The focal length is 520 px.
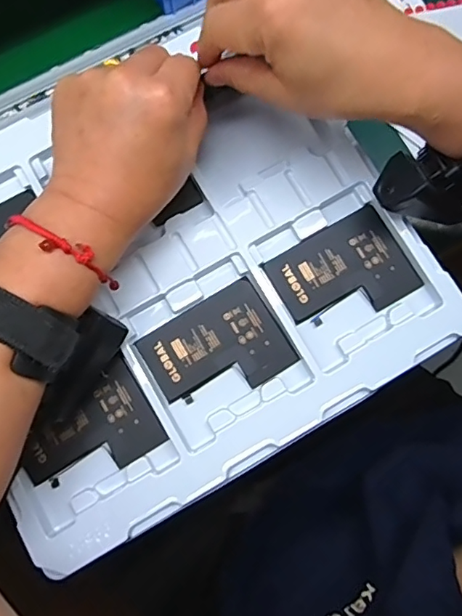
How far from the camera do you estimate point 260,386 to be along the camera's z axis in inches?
13.61

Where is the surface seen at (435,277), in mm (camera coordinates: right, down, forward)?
(138, -20, 349)

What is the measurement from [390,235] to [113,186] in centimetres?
19.6

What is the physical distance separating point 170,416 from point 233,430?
1.65 inches

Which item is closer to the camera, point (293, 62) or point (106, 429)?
point (293, 62)

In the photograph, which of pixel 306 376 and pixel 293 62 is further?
pixel 306 376

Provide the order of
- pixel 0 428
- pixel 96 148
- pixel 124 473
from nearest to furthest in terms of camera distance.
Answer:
pixel 0 428
pixel 96 148
pixel 124 473

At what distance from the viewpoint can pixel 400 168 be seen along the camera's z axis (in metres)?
0.329

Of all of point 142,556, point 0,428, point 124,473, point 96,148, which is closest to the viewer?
point 0,428

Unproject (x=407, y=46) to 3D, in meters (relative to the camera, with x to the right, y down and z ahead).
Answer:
(0.091, -0.134, 0.264)

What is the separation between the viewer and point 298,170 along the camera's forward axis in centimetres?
36.1

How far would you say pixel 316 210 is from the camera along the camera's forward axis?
0.361 m

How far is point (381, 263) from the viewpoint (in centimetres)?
35.8

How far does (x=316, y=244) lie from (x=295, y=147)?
7.2cm

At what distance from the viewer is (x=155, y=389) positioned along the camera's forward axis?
340 millimetres

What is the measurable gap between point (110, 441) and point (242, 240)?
0.522 ft

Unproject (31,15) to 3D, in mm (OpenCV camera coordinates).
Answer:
(-221, -324, 566)

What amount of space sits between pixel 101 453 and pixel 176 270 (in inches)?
5.10

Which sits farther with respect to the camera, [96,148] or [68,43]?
[68,43]

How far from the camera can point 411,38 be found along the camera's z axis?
0.265 meters

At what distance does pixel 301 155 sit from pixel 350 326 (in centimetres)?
12.5

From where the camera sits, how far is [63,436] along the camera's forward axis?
336mm

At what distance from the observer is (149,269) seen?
1.142 feet
